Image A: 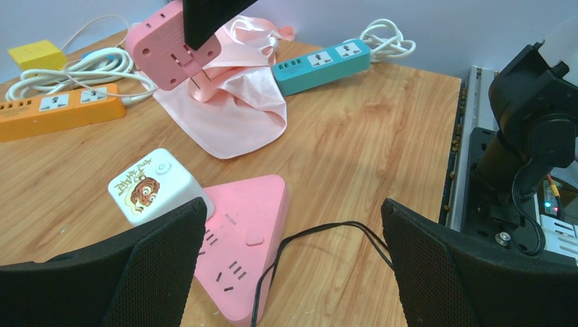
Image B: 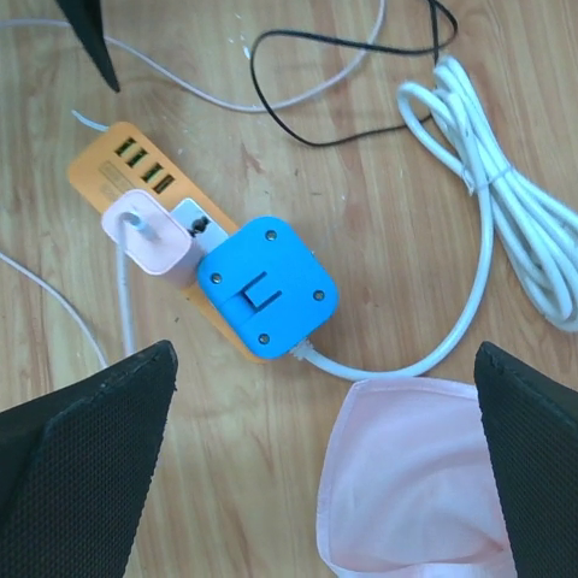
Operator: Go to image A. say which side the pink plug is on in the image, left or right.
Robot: Left.
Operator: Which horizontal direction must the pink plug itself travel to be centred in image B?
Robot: Right.
